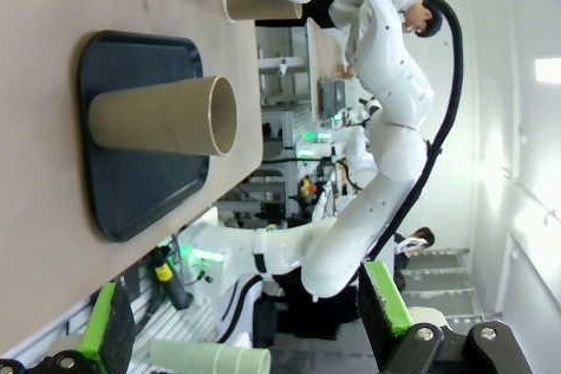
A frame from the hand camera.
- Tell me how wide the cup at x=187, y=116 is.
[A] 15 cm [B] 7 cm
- [B]
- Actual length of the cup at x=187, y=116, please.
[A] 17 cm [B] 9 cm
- [A]
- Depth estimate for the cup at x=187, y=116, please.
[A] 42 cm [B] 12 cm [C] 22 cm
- [A]
